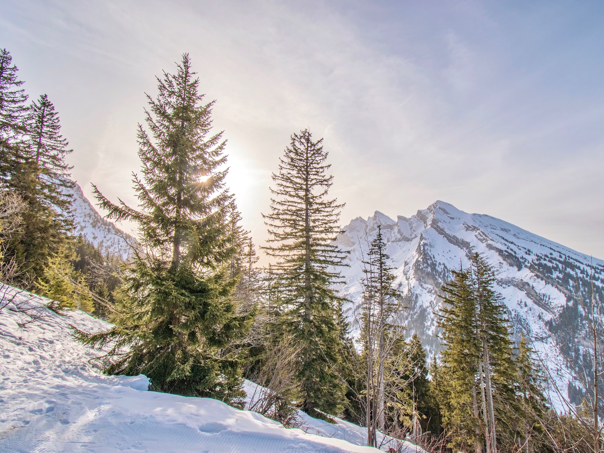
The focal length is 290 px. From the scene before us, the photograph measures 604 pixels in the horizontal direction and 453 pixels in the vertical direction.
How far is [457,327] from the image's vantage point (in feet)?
55.2

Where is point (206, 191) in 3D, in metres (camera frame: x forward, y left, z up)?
(8.92, 2.91, 1.09)

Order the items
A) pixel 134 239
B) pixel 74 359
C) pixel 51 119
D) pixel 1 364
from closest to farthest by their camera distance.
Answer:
1. pixel 1 364
2. pixel 74 359
3. pixel 134 239
4. pixel 51 119

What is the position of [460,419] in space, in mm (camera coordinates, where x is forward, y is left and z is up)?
(17110, -9493, -11541)

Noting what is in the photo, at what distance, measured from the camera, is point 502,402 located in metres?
16.3

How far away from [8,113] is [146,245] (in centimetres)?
1523

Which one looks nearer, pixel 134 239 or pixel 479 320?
pixel 134 239

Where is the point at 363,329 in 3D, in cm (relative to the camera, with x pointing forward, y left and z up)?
(691, -148, -248)

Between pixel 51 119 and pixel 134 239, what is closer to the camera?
pixel 134 239

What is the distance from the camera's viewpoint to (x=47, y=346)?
712cm

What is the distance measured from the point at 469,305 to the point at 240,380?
14.0m

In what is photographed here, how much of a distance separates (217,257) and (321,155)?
899 cm

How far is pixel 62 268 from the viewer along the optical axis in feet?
40.0

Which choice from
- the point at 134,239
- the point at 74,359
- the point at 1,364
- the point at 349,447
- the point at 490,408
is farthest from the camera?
the point at 490,408

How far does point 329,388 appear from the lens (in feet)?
42.9

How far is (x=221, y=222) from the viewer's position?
348 inches

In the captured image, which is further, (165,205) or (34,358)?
(165,205)

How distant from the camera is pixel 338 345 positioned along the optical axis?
1363 centimetres

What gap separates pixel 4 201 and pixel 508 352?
2564 centimetres

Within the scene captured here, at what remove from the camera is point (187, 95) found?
9113 millimetres

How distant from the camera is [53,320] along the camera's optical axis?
8.93 metres

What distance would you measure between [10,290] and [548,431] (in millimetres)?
13919

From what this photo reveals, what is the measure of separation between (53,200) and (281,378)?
58.5 feet
